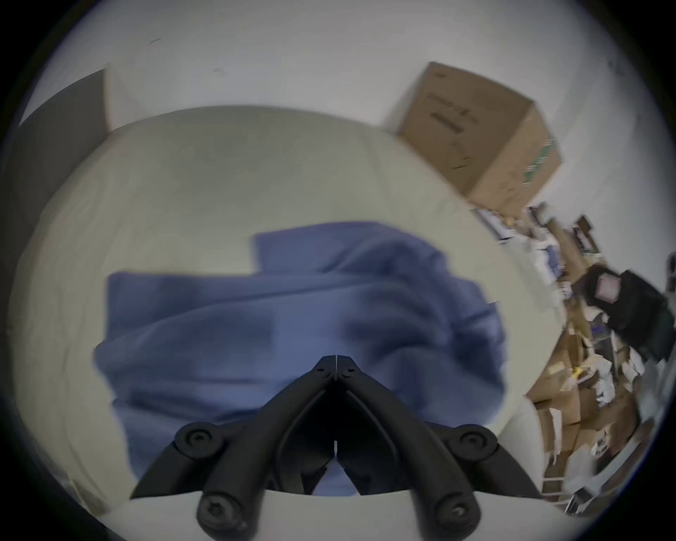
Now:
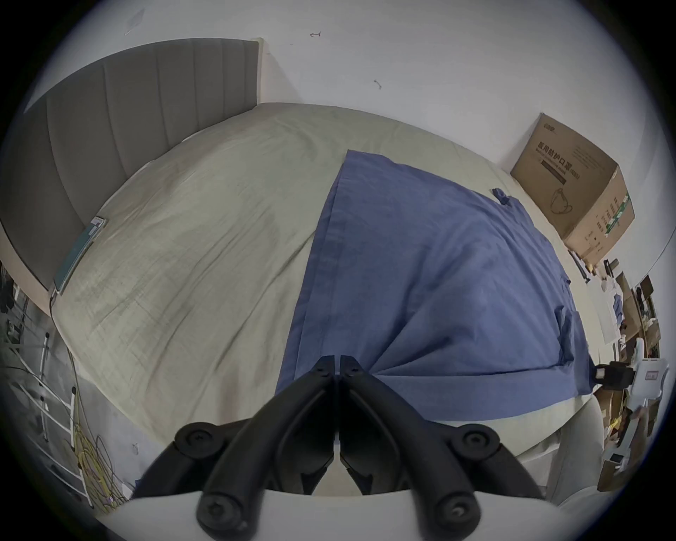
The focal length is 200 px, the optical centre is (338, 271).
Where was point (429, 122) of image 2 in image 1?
[287, 100]
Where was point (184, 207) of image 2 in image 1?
out of view
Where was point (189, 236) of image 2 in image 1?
out of view
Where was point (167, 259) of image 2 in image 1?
out of view
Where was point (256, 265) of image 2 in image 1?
out of view
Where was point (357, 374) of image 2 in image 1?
on the gripper
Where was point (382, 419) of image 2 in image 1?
on the gripper
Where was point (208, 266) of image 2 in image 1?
out of view
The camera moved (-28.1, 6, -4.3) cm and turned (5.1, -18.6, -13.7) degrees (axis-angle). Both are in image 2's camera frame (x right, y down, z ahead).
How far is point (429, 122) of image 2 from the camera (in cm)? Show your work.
In image 1: (287, 100)
Lens distortion: too large to triangulate
Estimated depth ≈ 75.9 cm
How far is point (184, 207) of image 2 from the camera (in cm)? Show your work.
In image 1: out of view, so can't triangulate
Estimated depth ≈ 22.3 cm
